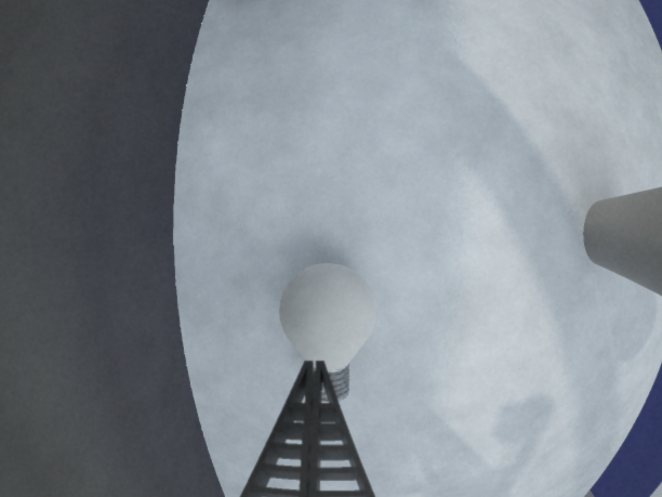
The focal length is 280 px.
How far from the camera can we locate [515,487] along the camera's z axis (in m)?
0.19

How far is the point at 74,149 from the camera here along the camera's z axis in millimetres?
189

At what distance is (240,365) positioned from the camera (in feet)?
0.68

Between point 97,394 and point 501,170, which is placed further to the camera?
point 97,394

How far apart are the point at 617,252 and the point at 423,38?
21.0 centimetres

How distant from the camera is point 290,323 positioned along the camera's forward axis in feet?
0.46

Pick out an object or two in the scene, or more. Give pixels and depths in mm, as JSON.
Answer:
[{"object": "cup", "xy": [626, 238], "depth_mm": 104}, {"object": "bulb", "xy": [328, 318], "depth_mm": 133}]

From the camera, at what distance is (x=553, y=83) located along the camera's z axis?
0.15 meters

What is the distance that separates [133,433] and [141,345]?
137 mm

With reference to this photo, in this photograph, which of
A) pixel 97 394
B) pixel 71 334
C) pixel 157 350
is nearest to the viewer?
pixel 71 334

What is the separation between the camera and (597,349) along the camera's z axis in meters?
0.16

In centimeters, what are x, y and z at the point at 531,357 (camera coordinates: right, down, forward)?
(16.6, 9.1, 17.4)

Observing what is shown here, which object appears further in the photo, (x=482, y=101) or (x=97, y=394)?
(x=97, y=394)

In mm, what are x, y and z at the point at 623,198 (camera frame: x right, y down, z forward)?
(209, -36, 115)

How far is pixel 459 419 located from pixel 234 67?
0.35 metres

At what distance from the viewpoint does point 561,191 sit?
0.16m

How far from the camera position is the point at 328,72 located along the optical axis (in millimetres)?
171

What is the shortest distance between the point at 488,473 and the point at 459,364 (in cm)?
16.9
